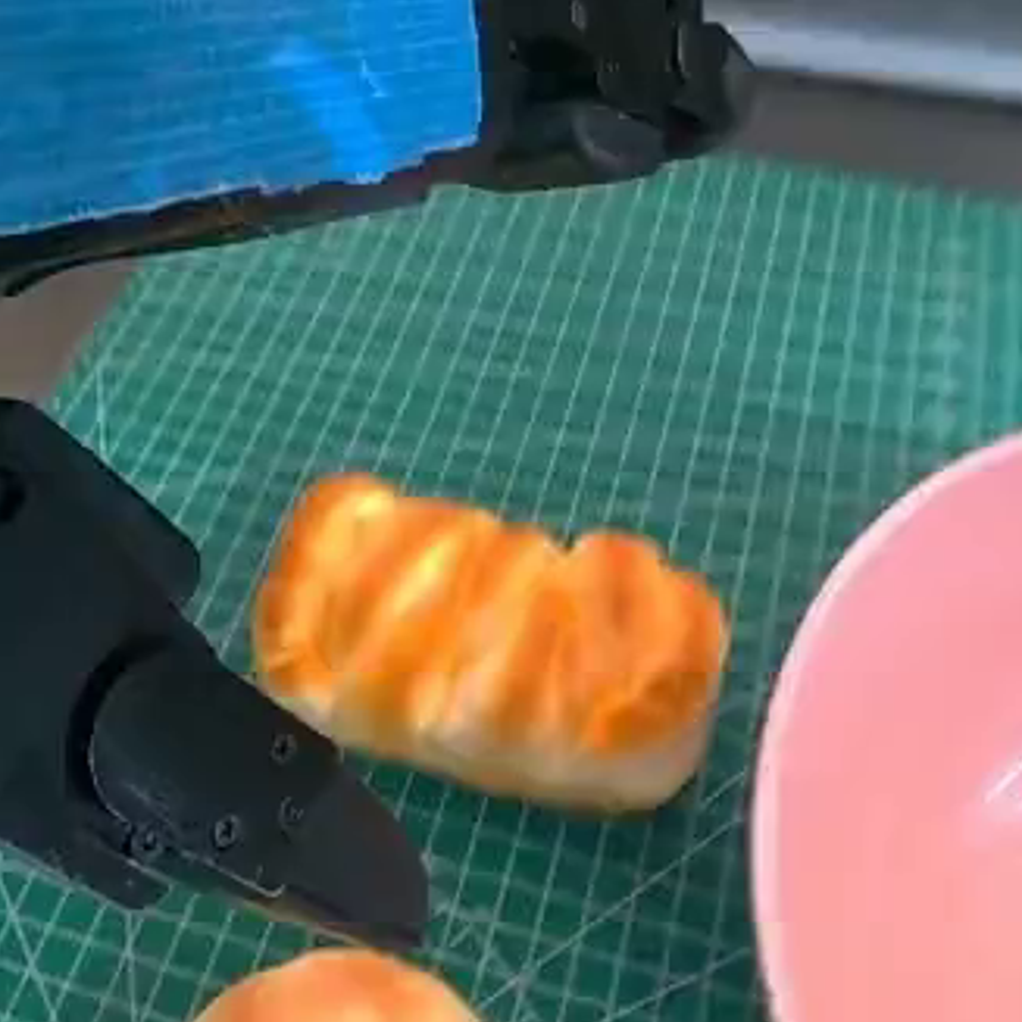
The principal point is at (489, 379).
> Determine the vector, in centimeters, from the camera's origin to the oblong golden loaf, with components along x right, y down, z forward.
(0.0, 5.8, 27.2)
